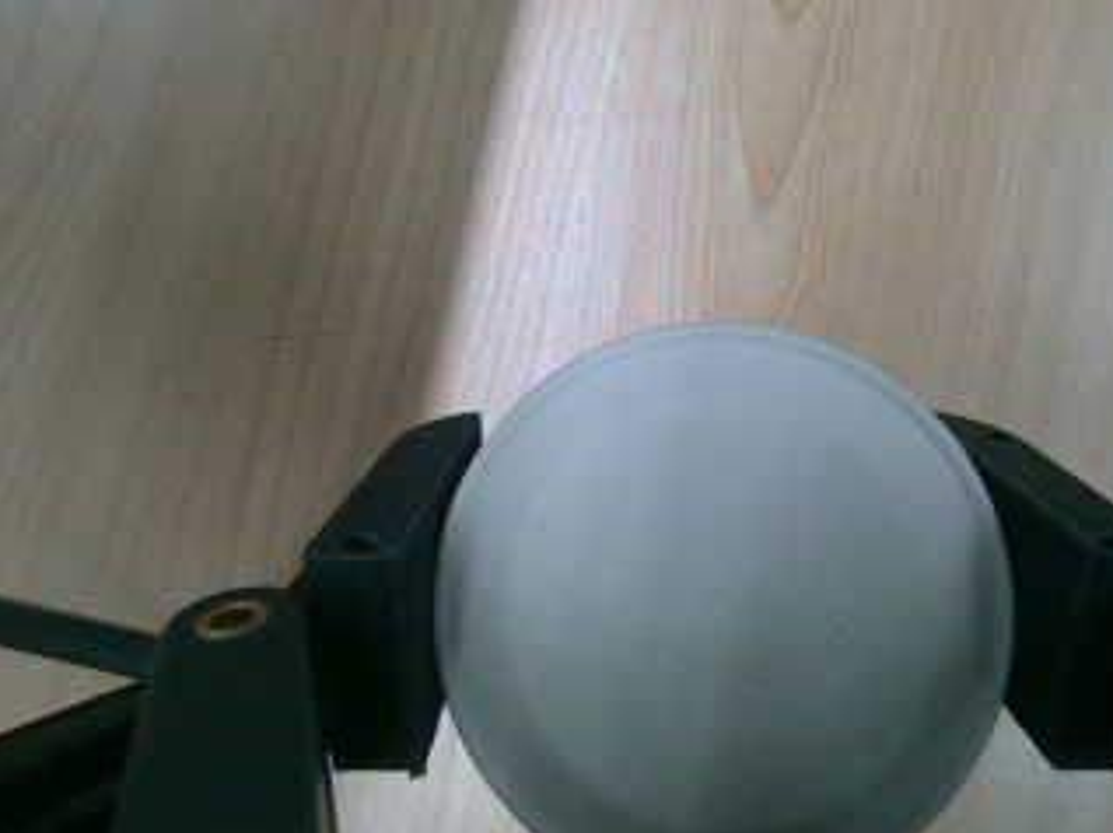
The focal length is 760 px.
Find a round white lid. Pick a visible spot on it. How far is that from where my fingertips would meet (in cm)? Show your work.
Where the fingertips would meet: at (685, 464), depth ≈ 11.2 cm
Round white lid: at (726, 593), depth ≈ 8.0 cm
Forward = object depth - fingertip depth = 8.0 - 11.2 = -3.2 cm
Right of the fingertips ≈ 0.1 cm
Down from the fingertips ≈ 1.2 cm
Distance = √(forward² + right² + down²) = √((-3.2)² + 0.1² + 1.2²) = 3.4 cm
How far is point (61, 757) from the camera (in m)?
0.062
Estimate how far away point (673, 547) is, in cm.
8.1
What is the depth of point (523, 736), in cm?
8.1
